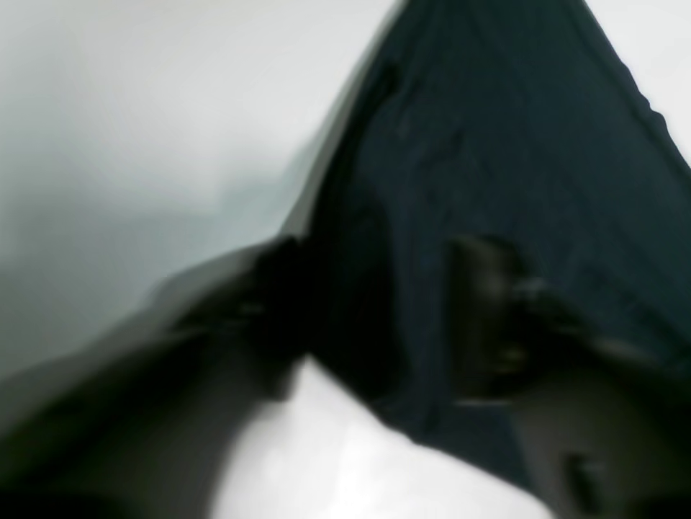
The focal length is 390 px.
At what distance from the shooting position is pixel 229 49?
4.93 inches

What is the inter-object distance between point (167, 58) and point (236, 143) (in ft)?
0.096

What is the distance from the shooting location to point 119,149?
0.108 m

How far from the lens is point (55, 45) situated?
10.6 centimetres

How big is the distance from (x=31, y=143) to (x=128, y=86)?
0.090 ft

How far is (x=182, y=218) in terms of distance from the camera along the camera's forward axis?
0.111 meters

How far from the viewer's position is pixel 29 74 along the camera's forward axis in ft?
0.336

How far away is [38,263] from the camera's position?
97mm

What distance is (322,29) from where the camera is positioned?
5.63 inches

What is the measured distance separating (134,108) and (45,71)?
2.0 centimetres

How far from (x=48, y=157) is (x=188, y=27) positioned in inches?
2.15

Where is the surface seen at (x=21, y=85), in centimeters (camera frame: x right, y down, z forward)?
(-7.8, -4.2, 10.1)

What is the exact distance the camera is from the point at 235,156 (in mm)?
120

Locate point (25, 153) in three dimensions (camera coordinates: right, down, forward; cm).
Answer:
(-7.5, -2.5, 9.9)

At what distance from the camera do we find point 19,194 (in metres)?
0.098

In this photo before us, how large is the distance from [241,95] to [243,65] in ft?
0.034

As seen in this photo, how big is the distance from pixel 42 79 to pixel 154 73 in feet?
0.084

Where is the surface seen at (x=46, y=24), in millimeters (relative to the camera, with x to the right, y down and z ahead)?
(-75, -59, 106)
